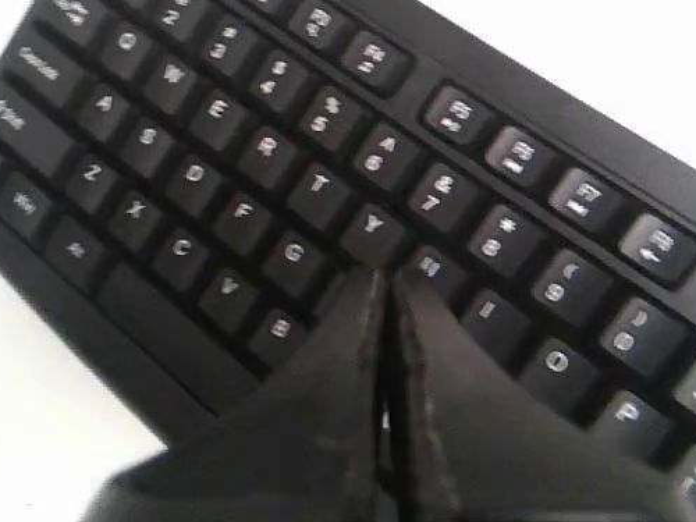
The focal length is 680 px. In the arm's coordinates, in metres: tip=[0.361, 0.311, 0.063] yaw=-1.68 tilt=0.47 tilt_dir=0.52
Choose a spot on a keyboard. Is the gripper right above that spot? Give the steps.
Keyboard: at (220, 119)
Going straight down, the gripper lands at: (443, 298)
Error right in the image ≈ -0.065 m
Error up in the image ≈ 0.046 m
Image right, in the arm's axes = (cos(yaw), sin(yaw)) = (cos(-1.68), sin(-1.68)) = (-0.109, -0.994)
Image up, in the arm's axes = (-sin(yaw), cos(yaw)) = (0.994, -0.109)
Move = error right · image right + error up · image up = -0.065 · (-0.109, -0.994) + 0.046 · (0.994, -0.109) = (0.053, 0.060) m
Goal = tip + move = (0.361, 0.311) + (0.053, 0.060) = (0.414, 0.371) m
Distance to move = √(0.053² + 0.060²) = 0.080 m
Lined up (within 0.02 m)? 0.080 ≥ 0.02, so no
